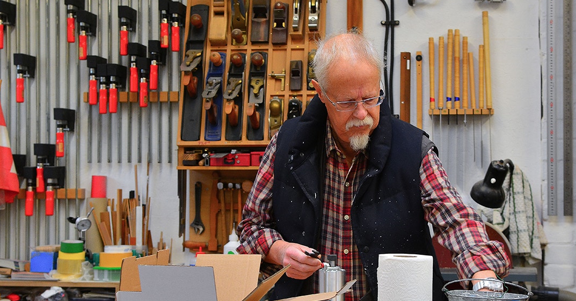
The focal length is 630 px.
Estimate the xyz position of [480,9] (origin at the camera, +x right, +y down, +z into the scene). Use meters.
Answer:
(1.19, -0.87, 3.82)

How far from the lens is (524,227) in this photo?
3457 millimetres

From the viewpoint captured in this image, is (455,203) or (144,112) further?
(144,112)

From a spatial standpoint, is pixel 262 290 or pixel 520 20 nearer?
pixel 262 290

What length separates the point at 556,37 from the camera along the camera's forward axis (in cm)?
367

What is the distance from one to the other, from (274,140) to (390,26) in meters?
1.89

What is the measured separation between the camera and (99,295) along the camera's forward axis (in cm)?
346

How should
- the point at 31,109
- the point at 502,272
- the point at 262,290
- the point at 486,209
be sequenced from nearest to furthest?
the point at 262,290, the point at 502,272, the point at 486,209, the point at 31,109

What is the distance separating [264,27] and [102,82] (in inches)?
42.2

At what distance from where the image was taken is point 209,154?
3.63 metres

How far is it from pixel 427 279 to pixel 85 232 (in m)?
2.91

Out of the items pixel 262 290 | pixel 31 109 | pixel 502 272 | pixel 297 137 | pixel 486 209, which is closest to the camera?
pixel 262 290

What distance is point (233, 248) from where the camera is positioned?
347cm

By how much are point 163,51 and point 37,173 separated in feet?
3.58

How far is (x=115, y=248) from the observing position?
3.51m

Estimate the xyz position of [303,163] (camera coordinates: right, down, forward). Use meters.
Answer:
(0.05, 0.04, 2.15)

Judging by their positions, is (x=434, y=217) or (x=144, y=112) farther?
(x=144, y=112)

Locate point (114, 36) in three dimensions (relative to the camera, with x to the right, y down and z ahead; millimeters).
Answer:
(-1137, -745, 4154)

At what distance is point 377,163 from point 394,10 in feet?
6.90

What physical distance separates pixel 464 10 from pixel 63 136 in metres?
2.63

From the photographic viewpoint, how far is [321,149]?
7.26 feet

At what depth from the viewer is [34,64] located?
4.12m

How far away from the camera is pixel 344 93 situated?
2007 mm
